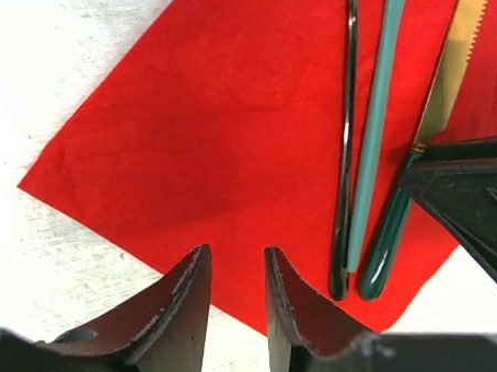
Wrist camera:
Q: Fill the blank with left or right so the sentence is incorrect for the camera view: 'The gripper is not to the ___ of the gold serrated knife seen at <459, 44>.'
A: Left
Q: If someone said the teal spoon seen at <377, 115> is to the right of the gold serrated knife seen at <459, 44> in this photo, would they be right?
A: No
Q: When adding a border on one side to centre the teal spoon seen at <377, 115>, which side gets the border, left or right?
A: Right
